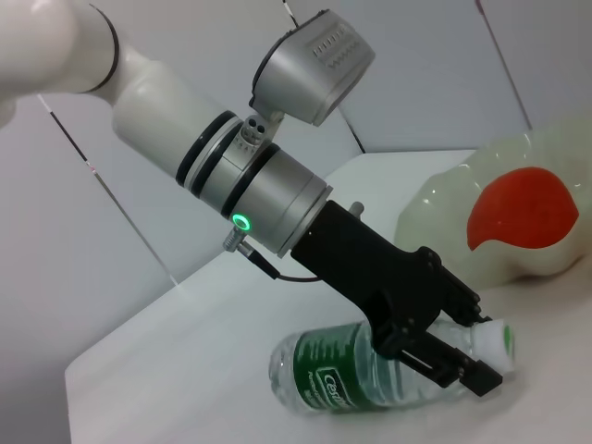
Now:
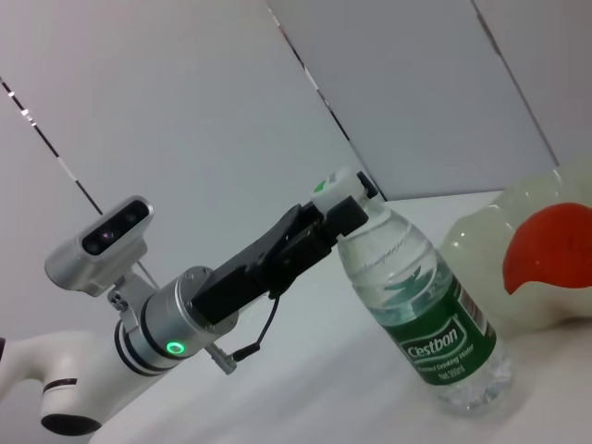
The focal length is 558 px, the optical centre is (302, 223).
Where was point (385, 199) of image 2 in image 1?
[363, 150]
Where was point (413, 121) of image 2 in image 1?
[395, 75]
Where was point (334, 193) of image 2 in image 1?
moved
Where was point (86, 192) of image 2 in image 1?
[61, 127]
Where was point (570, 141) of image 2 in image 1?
[543, 106]
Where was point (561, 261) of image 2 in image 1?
[521, 222]
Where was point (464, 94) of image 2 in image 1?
[446, 52]
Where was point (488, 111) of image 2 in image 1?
[468, 70]
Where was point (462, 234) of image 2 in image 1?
[433, 191]
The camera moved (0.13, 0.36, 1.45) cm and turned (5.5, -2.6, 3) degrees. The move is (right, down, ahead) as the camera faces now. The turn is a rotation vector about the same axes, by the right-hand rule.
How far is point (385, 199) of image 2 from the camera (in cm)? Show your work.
Match in image 1: (363, 150)
Lens distortion: small
With the camera's turn undone = (363, 150) rotated by (-5.5, 2.6, -3) degrees = (386, 200)
Disparity in x = 386 - 385 = 1 px, too small to triangulate
Estimated depth ≈ 98.9 cm
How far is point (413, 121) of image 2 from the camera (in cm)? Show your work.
Match in image 1: (395, 75)
Lens distortion: small
With the camera's turn undone = (395, 75) rotated by (-5.5, 2.6, -3) degrees = (413, 125)
Disparity in y = 125 - 121 = 4 px, too small to triangulate
Estimated depth ≈ 78.2 cm
